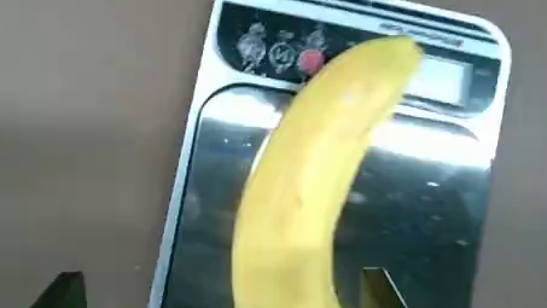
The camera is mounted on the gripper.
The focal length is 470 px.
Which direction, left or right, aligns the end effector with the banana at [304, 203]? Right.
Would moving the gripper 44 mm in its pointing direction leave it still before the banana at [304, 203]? No.
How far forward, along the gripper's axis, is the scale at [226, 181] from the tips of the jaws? 69 mm.
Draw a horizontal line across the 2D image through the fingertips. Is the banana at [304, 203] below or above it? Above.
